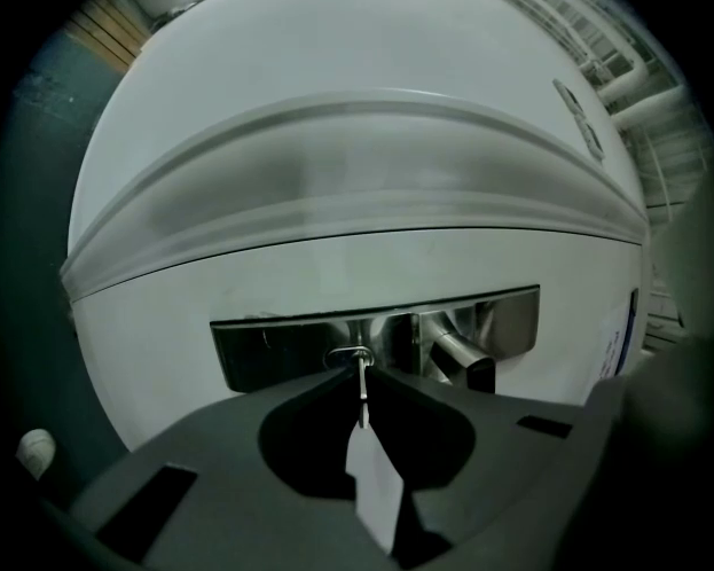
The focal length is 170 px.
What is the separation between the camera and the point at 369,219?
123 mm

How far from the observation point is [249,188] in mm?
107

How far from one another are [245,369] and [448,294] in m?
0.188

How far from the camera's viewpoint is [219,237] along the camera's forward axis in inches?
4.68

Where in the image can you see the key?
(362,400)

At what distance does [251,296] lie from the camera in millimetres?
127

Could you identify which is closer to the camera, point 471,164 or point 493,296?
point 471,164

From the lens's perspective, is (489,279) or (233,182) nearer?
(233,182)

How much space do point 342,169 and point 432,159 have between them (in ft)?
0.224

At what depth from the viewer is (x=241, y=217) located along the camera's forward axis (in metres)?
0.116

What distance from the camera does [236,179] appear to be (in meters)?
0.102

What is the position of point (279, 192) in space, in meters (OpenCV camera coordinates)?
(-0.057, -0.069, 0.111)

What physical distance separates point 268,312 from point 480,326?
6.86 inches

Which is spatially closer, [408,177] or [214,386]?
[408,177]

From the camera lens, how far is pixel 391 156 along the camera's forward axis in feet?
0.344

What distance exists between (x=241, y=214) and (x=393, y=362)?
0.168 meters

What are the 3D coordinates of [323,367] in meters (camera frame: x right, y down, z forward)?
(-0.026, 0.065, 0.129)

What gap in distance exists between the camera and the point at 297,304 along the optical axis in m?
0.128
